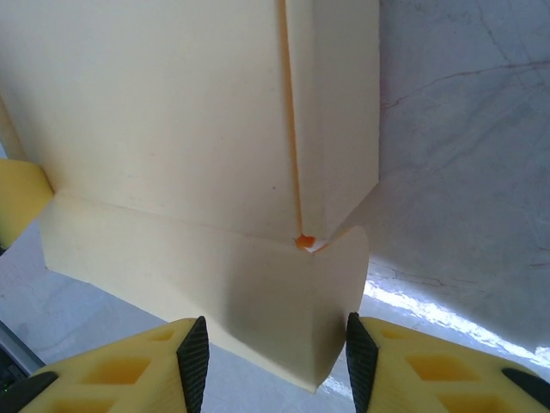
depth of the box at pixel (163, 112) ... 9 cm.
closer: the spot at (140, 112) or the spot at (271, 62) ... The spot at (271, 62).
depth of the spot at (96, 351) ... 7 cm.
the spot at (111, 111) depth (from camera) ... 10 cm.
the spot at (525, 300)-to-spot at (108, 294) depth gap ... 13 cm.
the spot at (436, 274) distance from lens ... 10 cm.
direct distance the box at pixel (163, 112)–the spot at (271, 62) ... 4 cm.
